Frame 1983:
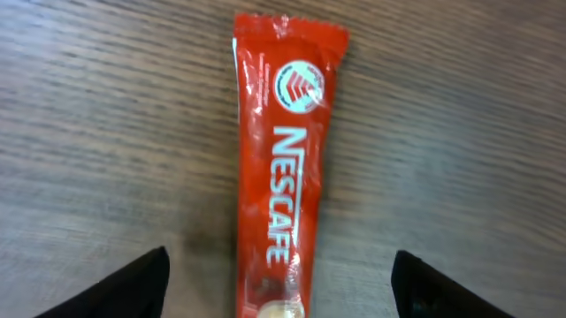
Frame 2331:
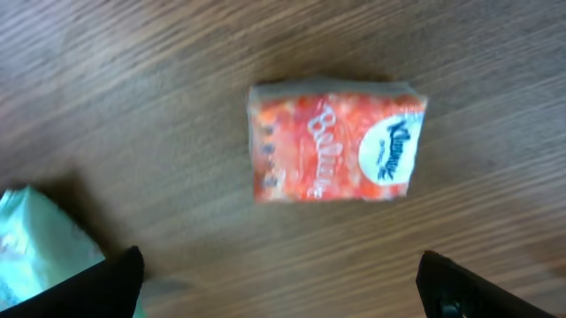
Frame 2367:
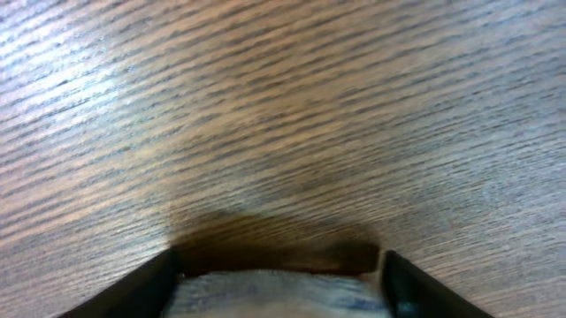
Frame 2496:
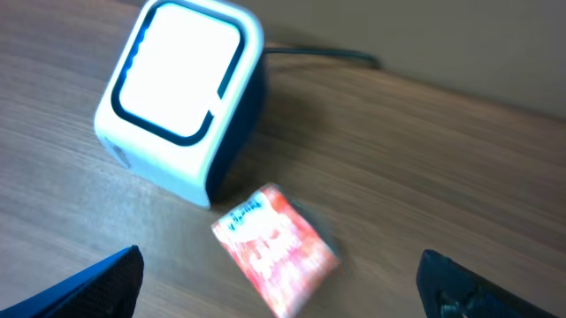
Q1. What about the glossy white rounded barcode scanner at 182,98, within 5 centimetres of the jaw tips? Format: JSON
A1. {"result": false}

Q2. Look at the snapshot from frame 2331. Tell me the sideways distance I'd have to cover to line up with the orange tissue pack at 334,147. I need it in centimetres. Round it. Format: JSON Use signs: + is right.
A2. {"right_cm": 2}

